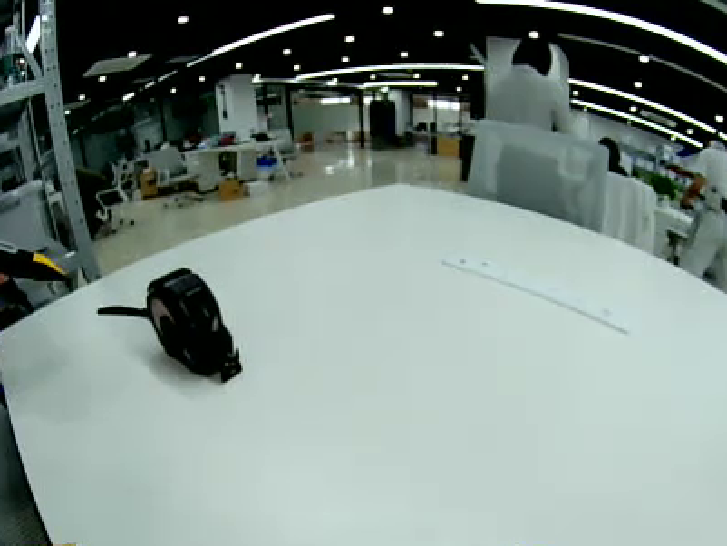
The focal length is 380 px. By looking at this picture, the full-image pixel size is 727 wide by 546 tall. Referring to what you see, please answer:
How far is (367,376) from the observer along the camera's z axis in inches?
12.06

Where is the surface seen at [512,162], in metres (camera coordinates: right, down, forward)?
(0.476, -0.368, 1.133)

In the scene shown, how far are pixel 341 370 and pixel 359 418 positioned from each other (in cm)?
5.9

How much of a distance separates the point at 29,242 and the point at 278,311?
120.0 cm

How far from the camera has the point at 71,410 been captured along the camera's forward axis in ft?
0.876

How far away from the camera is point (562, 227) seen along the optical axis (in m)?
0.756

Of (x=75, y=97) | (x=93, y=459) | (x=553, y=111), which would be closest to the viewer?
(x=93, y=459)

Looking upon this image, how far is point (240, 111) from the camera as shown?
5657mm

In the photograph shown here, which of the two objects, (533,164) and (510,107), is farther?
(510,107)

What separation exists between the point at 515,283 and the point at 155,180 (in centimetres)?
547.0

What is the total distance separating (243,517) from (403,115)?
6690mm

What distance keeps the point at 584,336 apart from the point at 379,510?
304 mm

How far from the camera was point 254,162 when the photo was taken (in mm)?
4780

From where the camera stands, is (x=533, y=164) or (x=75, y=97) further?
(x=75, y=97)

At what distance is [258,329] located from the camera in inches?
15.36

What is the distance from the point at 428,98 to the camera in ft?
19.805

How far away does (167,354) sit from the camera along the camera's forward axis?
35.4cm

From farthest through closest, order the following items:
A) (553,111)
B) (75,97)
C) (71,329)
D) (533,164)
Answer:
(75,97)
(553,111)
(533,164)
(71,329)

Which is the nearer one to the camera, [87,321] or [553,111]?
[87,321]

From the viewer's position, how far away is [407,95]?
20.164 ft

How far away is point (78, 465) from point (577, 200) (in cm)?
123.9

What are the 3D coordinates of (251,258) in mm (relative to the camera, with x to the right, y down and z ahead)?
(-180, -27, 605)

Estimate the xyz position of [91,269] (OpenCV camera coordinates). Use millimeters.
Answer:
(-826, -54, 979)
